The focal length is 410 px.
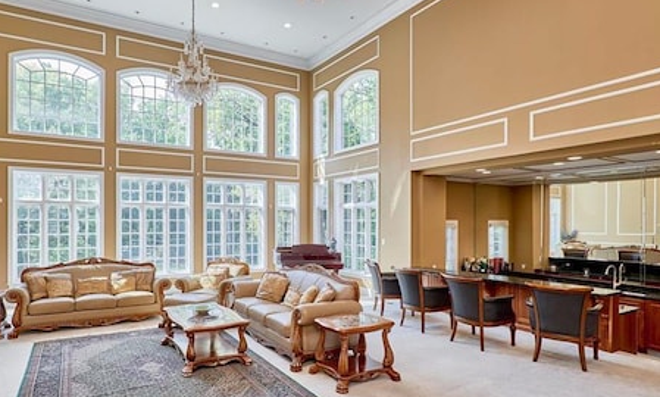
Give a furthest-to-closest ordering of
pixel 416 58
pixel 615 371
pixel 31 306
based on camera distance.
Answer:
pixel 416 58
pixel 31 306
pixel 615 371

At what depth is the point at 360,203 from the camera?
9574 mm

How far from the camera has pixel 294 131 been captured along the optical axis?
435 inches

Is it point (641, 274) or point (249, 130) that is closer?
point (641, 274)

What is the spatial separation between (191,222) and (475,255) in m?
6.38

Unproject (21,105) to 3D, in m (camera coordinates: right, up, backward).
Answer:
(-6.03, 1.81, -7.71)

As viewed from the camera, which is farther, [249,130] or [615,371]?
[249,130]

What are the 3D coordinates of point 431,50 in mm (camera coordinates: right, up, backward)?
(1750, 2579, -7548)

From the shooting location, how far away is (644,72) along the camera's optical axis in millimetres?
4878

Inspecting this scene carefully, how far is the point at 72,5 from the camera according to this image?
316 inches

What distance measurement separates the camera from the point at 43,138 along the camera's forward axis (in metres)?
7.76

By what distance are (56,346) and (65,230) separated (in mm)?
3709

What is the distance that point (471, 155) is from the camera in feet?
22.1

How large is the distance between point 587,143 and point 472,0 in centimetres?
301

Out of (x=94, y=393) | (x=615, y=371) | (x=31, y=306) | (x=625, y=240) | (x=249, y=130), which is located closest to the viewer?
(x=94, y=393)

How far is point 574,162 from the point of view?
6357 mm

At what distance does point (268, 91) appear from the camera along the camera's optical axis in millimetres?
10600

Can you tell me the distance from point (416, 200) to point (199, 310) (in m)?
4.64

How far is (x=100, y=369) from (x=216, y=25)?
294 inches

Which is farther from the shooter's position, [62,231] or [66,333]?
[62,231]

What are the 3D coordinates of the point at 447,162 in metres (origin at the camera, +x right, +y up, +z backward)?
(1.95, 0.59, -7.14)

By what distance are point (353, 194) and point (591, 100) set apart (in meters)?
5.32

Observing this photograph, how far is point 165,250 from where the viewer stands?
897 centimetres
